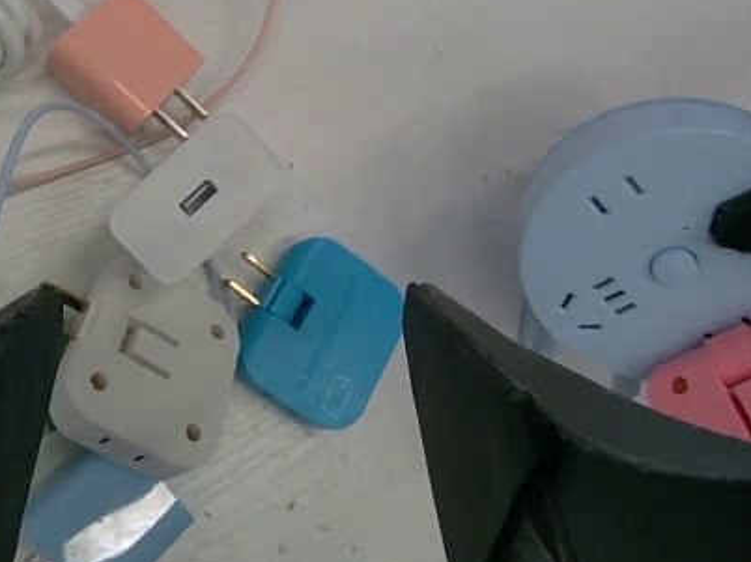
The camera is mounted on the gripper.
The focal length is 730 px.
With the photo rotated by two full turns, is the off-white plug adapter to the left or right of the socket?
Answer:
left
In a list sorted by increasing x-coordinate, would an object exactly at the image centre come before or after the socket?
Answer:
before
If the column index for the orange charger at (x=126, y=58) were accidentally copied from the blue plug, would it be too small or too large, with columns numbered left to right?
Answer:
too large
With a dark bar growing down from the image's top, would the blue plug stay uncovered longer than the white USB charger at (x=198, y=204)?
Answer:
yes
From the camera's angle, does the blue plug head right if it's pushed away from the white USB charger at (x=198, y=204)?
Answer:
yes
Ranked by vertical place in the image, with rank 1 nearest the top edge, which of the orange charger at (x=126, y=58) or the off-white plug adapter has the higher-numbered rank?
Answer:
the off-white plug adapter
